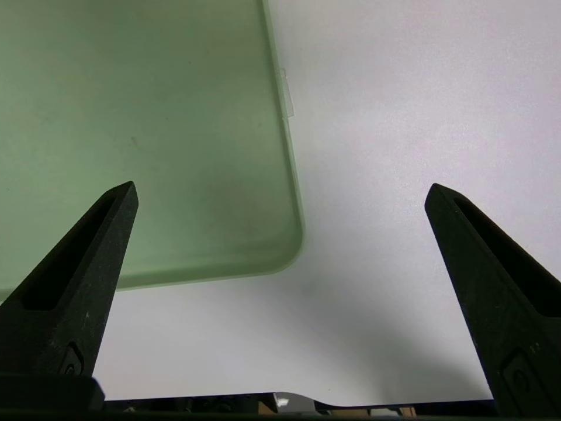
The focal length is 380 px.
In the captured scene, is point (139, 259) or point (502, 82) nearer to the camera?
point (502, 82)

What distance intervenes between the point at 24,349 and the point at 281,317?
27.1 centimetres

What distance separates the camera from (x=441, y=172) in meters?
0.27

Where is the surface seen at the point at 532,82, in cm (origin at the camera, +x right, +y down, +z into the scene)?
(15.2, -7.7, 24.2)

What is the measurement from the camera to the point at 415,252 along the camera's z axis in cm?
29.1

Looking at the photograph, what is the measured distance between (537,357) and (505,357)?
0.01 m

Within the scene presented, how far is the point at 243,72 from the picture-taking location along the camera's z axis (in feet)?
0.79

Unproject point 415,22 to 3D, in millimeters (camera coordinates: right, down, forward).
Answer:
(79, -110, 230)

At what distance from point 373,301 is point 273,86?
0.601 ft

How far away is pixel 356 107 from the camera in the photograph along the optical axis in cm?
25.0

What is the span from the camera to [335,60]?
0.24 metres

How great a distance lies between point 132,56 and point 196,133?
0.206 ft

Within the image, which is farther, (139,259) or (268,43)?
(139,259)

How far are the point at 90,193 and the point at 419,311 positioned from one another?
0.27 m

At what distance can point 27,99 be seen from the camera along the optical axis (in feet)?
0.82

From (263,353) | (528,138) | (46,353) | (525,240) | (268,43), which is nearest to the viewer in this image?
(46,353)

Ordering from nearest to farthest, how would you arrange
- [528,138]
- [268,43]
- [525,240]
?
1. [268,43]
2. [528,138]
3. [525,240]

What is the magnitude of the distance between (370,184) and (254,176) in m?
0.08

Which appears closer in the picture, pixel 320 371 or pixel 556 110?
pixel 556 110

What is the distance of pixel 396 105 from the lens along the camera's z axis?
0.25 meters

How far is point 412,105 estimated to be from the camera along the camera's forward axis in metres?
0.25

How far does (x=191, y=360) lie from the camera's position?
0.34 metres

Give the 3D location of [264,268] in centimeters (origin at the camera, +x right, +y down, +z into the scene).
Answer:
(-1.3, 4.6, 30.0)
